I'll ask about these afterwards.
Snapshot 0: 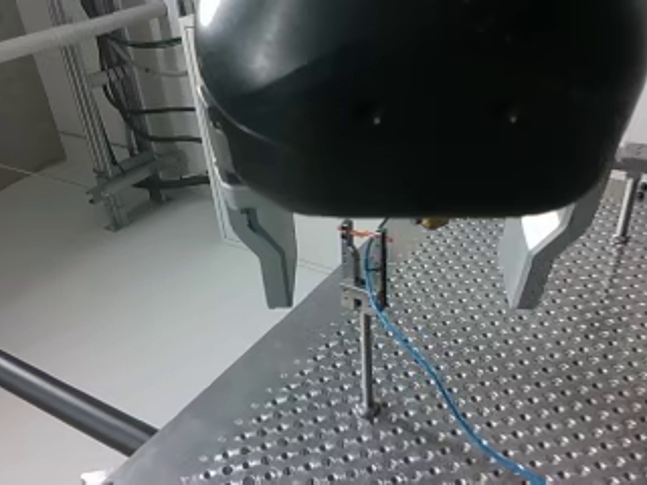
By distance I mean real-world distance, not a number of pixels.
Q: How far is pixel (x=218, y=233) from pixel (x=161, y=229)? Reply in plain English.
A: It comes to 0.2 m.
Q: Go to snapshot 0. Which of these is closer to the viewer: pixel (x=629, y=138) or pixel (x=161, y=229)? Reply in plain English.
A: Pixel (x=629, y=138) is the nearer one.
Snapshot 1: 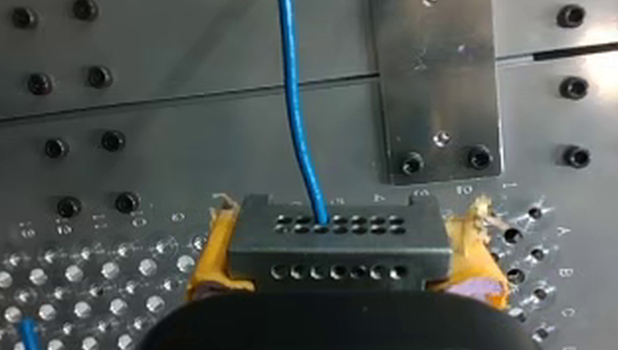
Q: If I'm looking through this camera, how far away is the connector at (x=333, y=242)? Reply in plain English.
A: Around 0.1 m.
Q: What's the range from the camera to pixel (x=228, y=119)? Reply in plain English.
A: Close to 0.3 m.
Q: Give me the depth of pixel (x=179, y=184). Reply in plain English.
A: I'd estimate 0.3 m.
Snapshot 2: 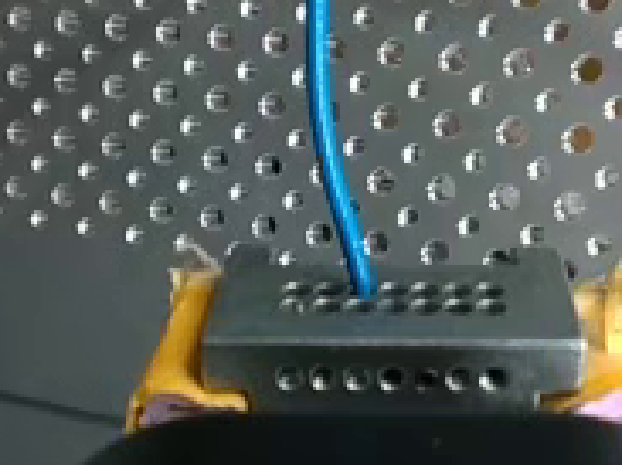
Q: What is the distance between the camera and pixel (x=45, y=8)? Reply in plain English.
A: Somewhere near 0.4 m.
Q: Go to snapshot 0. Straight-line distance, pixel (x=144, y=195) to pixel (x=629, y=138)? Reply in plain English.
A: About 1.8 m, straight-line.
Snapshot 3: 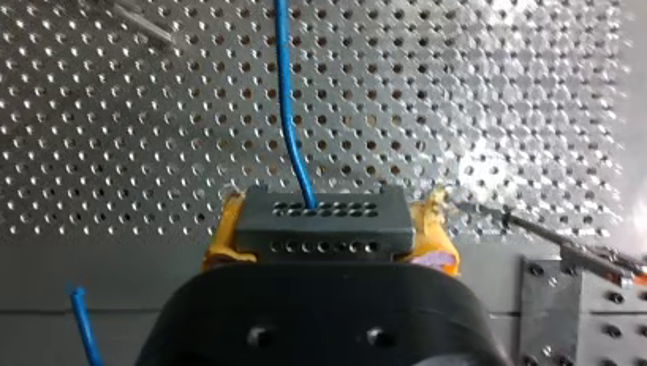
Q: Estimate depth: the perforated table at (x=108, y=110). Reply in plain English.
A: Depth: 0.4 m.
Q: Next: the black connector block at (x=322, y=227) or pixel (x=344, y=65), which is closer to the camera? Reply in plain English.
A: The black connector block at (x=322, y=227), it seems.
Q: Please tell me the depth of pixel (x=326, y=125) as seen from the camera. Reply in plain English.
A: I'd say 0.4 m.
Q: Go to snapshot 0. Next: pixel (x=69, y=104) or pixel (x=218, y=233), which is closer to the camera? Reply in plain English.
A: It's pixel (x=218, y=233).
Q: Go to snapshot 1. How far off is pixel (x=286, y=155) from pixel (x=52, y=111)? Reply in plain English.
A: Around 0.1 m, point to point.
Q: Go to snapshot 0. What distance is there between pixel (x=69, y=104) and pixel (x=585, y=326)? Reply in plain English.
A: That's roughly 2.5 m.
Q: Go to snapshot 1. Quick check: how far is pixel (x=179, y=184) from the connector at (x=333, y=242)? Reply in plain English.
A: 0.2 m
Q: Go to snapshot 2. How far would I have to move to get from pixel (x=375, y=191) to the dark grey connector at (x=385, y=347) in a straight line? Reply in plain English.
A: approx 0.2 m
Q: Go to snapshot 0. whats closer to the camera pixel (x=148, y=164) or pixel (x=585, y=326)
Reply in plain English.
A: I'd say pixel (x=585, y=326).
